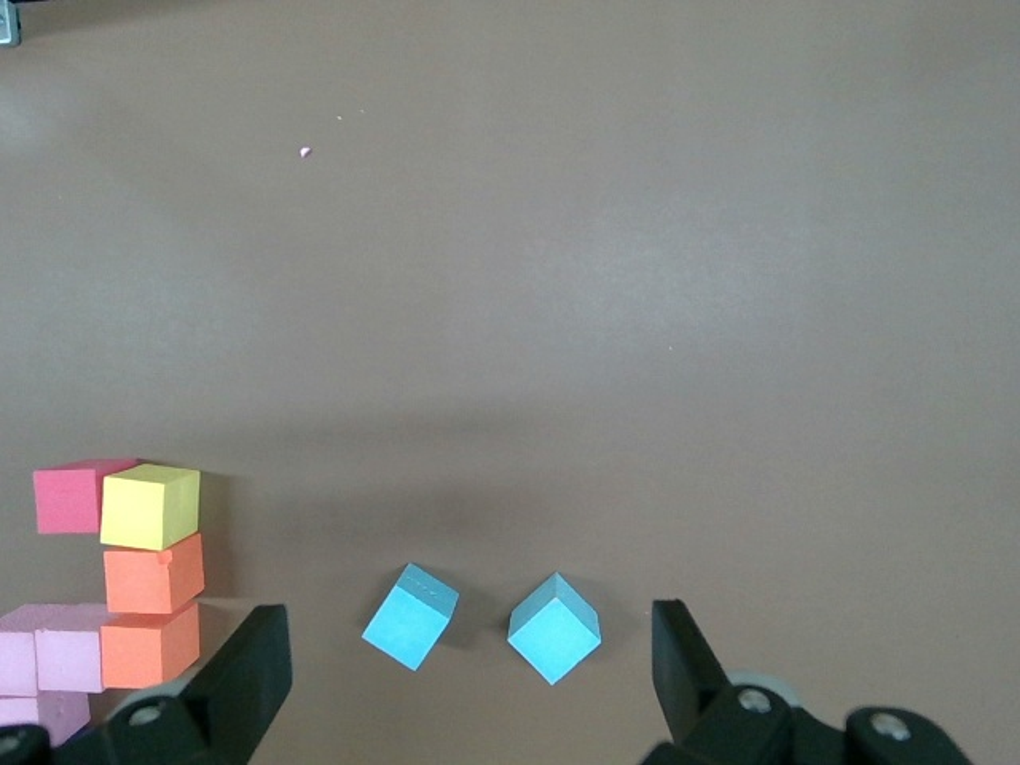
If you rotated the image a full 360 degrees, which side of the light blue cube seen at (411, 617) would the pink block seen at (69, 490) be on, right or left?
left
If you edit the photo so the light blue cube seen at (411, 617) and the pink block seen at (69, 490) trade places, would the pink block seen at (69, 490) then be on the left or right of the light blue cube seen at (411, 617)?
right
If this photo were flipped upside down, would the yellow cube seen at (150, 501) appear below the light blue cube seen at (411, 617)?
yes
